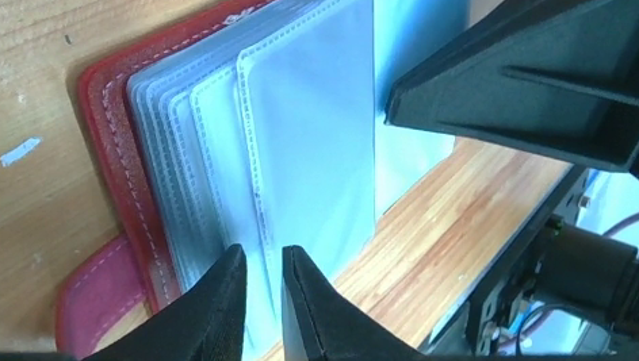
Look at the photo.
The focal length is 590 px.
Seen from the camera, pixel (577, 0) lies further off than pixel (251, 218) by about 0.026 meters.
Of pixel (554, 261) and pixel (535, 127), the one with the larger depth is pixel (554, 261).
In this photo, of pixel (450, 47) and pixel (0, 114), the more distant one is pixel (450, 47).
In camera coordinates, pixel (106, 114) has a depth of 0.116 meters.
A straight line from pixel (106, 114) to pixel (0, 114) would be 0.021 meters long.
The straight-line distance between pixel (450, 47) and pixel (535, 127) is 0.040 meters.
